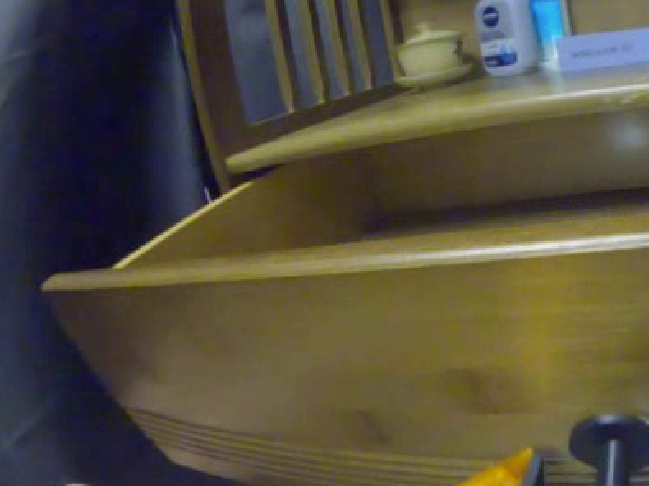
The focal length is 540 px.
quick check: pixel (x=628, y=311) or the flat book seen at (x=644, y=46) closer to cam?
pixel (x=628, y=311)
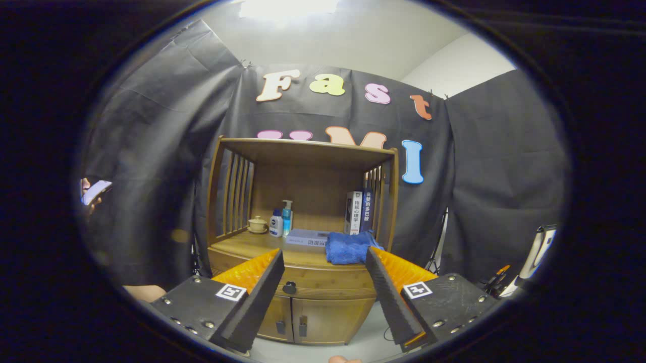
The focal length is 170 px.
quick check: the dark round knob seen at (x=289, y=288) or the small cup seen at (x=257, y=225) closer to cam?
the dark round knob
